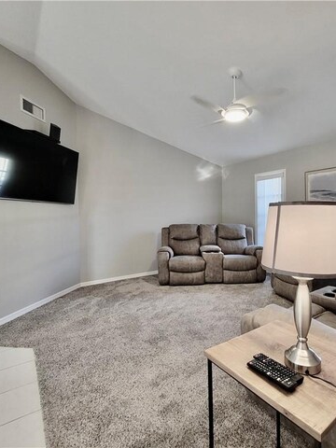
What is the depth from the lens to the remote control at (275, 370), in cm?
91.7
